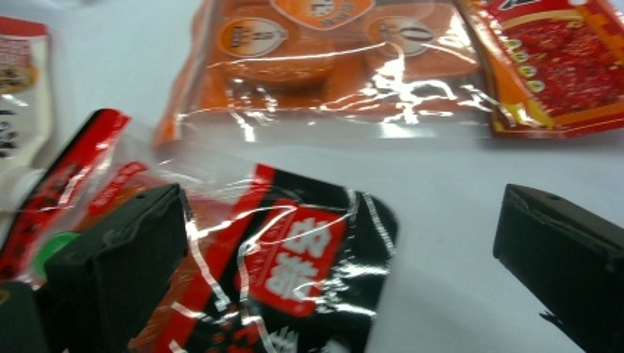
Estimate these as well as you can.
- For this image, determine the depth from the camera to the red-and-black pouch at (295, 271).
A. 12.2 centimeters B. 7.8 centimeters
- A
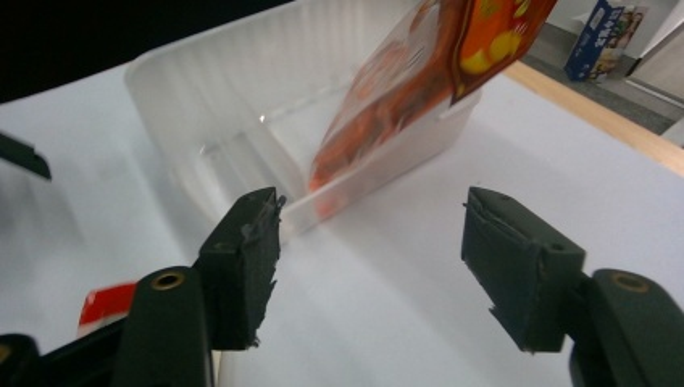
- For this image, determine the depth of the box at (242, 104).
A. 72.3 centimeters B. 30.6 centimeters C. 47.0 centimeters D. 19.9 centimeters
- B
